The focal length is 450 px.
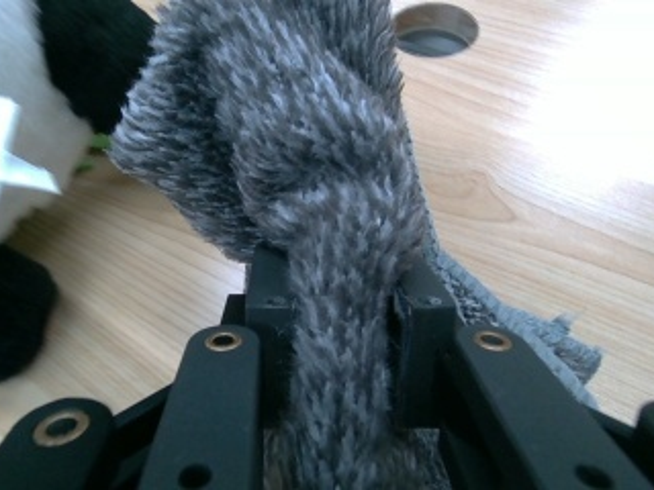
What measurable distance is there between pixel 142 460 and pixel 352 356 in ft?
0.115

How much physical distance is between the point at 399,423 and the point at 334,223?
1.45 inches

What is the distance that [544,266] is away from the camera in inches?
6.92

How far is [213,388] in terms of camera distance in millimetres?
59

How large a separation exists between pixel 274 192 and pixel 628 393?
0.141 meters

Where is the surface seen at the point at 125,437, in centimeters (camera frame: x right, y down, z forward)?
(-2.8, 2.7, 6.0)

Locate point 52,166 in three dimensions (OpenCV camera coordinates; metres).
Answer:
(-0.113, -0.032, 0.173)

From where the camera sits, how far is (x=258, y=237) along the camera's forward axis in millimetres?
101

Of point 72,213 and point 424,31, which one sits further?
point 424,31

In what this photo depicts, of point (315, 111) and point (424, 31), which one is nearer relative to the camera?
point (315, 111)

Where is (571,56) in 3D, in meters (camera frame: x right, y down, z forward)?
(0.124, -0.096, 0.234)

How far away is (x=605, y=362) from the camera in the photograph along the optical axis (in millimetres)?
157

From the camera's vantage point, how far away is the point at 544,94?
8.73 inches

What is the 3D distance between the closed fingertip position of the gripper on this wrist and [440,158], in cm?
11.5

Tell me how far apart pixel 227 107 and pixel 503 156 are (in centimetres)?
15.7

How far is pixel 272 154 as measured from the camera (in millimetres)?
78

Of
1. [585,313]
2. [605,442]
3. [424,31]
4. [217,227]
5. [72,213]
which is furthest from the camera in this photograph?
[424,31]

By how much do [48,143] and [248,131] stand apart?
0.439ft

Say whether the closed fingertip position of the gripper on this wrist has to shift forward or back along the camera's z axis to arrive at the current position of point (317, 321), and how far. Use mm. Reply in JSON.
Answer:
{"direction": "back", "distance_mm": 38}

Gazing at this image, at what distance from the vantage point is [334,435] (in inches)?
2.84

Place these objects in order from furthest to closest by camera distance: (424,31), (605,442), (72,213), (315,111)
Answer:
(424,31), (72,213), (315,111), (605,442)

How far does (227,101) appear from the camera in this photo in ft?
0.266

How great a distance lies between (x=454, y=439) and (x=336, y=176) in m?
0.047

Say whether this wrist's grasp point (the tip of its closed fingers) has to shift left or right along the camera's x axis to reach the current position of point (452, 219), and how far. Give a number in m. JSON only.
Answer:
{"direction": "right", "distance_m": 0.051}

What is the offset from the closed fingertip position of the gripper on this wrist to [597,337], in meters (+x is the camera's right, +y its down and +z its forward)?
(0.093, 0.026, 0.048)

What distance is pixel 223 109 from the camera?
8.2cm

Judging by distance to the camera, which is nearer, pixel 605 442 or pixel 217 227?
pixel 605 442
